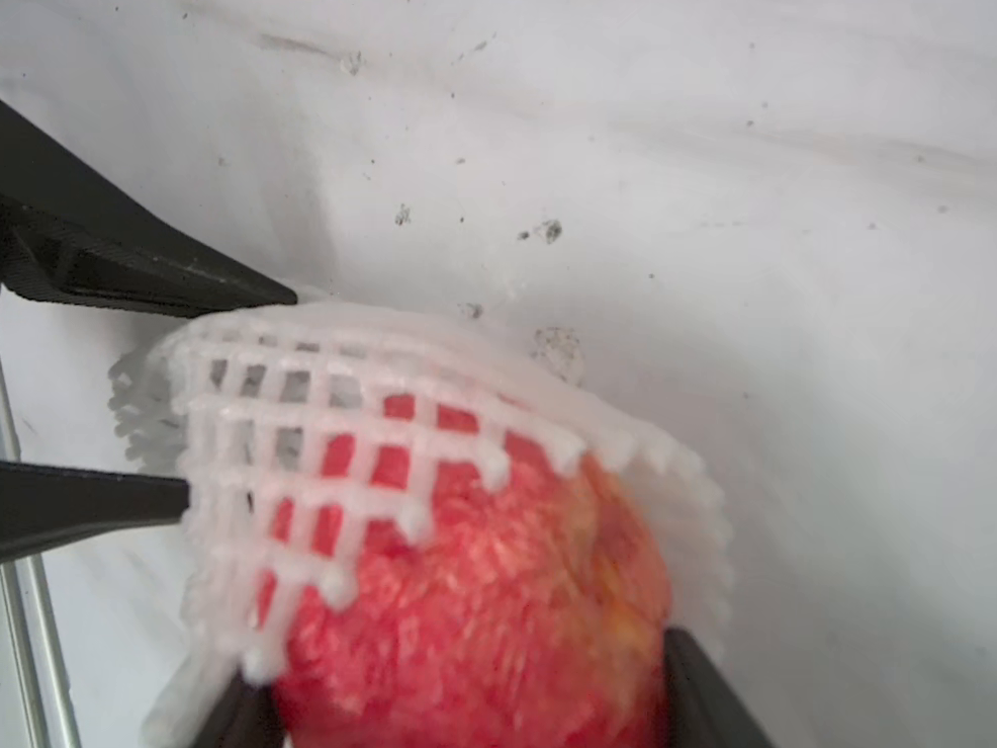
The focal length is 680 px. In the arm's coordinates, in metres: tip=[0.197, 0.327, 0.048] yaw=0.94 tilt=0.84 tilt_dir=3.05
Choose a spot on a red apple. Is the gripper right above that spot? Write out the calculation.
Red apple: at (463, 712)
Where the gripper would land: (472, 683)
Offset right in the image ≈ 0.010 m
Offset up in the image ≈ 0.003 m
Image right, in the arm's axes = (cos(yaw), sin(yaw)) = (cos(0.94), sin(0.94)) = (0.590, 0.808)
Image up, in the arm's axes = (-sin(yaw), cos(yaw)) = (-0.808, 0.590)
Move = offset right × image right + offset up × image up = 0.010 × (0.590, 0.808) + 0.003 × (-0.808, 0.590) = (0.003, 0.010) m
Target = tip + move = (0.197, 0.327) + (0.003, 0.010) = (0.200, 0.337) m
Distance to move = √(0.003² + 0.010²) = 0.010 m
Lined up (within 0.02 m)? 0.010 < 0.02, so yes
